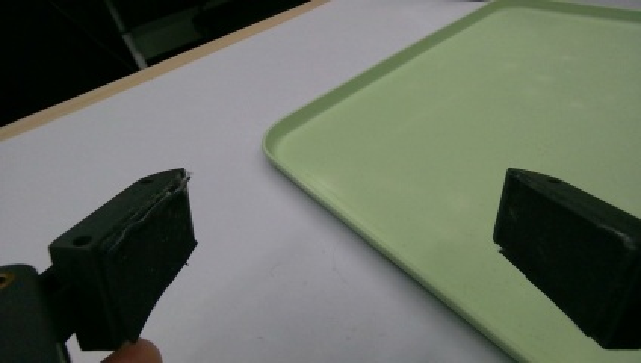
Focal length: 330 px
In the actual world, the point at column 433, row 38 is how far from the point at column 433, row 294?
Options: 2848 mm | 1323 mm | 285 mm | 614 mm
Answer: 285 mm
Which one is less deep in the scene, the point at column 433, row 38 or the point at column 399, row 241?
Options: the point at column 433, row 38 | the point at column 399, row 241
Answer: the point at column 399, row 241
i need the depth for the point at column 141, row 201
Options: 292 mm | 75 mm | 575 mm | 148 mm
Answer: 75 mm
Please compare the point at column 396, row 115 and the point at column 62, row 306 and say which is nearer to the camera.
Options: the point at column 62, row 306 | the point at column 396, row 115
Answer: the point at column 62, row 306
